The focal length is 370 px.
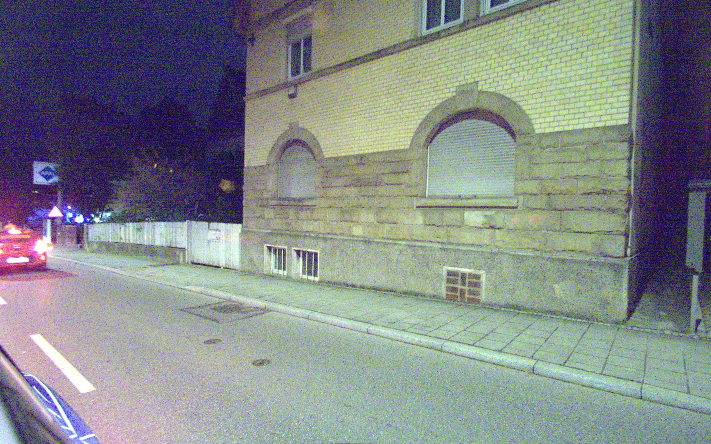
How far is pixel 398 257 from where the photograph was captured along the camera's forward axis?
287 inches

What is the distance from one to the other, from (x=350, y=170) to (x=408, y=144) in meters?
1.53

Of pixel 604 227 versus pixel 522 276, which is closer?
pixel 604 227

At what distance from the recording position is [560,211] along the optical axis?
547cm

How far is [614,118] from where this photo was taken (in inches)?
198

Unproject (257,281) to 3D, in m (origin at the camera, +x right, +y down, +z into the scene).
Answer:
(-2.29, 1.46, 9.15)

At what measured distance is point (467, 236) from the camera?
639 cm

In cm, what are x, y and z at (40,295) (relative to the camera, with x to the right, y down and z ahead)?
(-684, 160, 816)

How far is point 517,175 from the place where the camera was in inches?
233

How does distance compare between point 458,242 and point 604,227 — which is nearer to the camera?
point 604,227

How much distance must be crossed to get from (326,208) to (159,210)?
10.8 meters

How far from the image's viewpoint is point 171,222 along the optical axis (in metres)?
15.6

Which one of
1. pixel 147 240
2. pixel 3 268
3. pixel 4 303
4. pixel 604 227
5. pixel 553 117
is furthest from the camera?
pixel 147 240

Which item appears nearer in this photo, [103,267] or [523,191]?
[523,191]

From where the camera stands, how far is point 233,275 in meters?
10.5

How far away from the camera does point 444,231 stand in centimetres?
666

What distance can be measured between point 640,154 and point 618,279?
1.73 metres

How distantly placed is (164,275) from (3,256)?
16.1ft

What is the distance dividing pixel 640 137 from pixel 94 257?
20.8m

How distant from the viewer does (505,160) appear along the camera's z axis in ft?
20.3

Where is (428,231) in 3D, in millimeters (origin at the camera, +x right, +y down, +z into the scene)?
(1453, 189, 6852)

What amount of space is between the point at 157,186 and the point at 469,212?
49.1ft

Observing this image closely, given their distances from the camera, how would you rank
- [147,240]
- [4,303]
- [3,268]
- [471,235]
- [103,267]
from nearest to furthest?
[471,235], [4,303], [3,268], [103,267], [147,240]
